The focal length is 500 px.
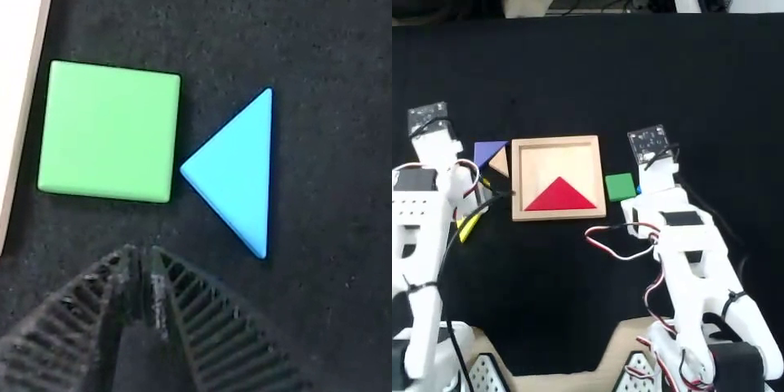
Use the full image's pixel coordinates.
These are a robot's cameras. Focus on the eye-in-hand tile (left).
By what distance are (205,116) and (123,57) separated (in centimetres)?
3.1

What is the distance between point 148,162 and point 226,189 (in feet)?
0.078

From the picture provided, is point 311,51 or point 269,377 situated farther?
point 311,51

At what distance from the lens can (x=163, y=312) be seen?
11.7 centimetres

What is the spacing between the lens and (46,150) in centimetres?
14.0

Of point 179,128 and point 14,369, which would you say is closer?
point 14,369

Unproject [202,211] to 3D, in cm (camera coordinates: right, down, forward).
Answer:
(0.2, 0.5, 15.2)

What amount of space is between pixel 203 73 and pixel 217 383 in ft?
0.318

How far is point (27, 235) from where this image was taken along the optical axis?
5.78 inches

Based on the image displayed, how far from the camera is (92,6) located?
15.3 cm

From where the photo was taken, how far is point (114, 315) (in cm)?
11.2

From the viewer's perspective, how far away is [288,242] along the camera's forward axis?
15.4 cm

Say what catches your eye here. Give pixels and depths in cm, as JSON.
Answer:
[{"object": "green square", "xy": [109, 133], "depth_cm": 14.2}, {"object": "light blue triangle", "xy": [237, 173], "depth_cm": 14.6}]

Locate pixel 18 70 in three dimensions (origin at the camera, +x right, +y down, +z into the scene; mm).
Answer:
(-51, -36, 143)

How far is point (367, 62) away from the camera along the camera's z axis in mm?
160

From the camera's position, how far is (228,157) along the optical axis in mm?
146
